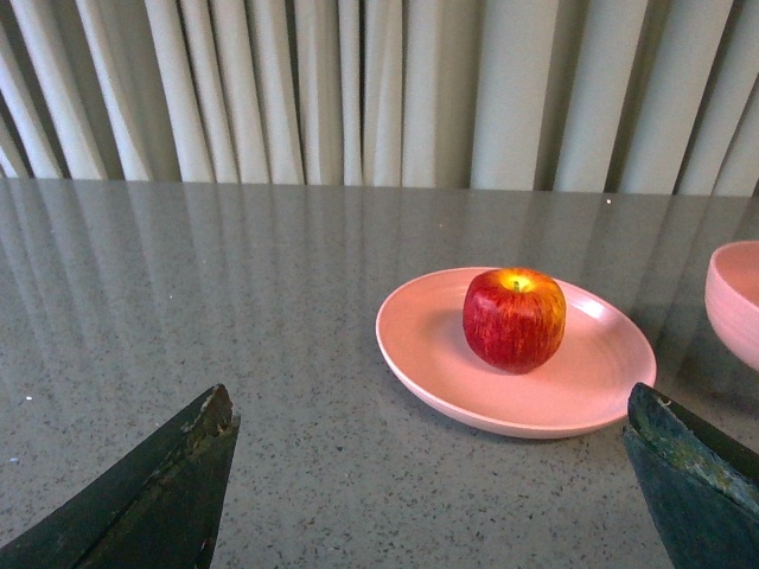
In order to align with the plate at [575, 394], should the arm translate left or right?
Looks like right.
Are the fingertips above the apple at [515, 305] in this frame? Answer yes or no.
No.
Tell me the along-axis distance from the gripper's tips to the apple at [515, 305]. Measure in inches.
I'd say 7.1in.
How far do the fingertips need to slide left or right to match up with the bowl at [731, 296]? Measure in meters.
About 0.205m right.
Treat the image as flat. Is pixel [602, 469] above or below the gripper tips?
Pixel [602, 469] appears below the gripper tips in the image.
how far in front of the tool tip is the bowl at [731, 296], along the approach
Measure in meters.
Approximately 0.167m.
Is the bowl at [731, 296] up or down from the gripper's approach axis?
Move the gripper down.
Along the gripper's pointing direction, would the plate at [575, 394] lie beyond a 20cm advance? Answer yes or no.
no
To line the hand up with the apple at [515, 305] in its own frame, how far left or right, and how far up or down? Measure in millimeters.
The gripper should go 78mm right and 89mm down.
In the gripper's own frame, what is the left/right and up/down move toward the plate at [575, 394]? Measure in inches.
The gripper should go 4.9in right and 5.9in down.
